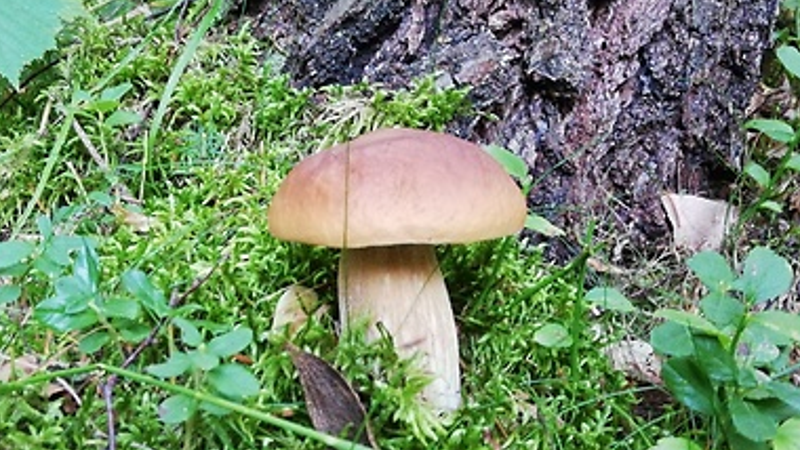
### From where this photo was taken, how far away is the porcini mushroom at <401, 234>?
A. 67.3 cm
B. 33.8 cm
B.

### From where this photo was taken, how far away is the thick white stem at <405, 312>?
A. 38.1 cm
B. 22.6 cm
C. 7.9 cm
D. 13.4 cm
A.

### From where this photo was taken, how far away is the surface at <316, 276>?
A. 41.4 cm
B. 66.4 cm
A.

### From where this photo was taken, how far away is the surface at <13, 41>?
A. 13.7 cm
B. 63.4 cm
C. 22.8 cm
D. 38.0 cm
D.

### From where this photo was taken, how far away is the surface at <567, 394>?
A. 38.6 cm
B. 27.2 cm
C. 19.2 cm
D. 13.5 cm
A.

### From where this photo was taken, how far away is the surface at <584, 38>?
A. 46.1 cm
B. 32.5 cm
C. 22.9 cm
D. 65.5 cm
A.

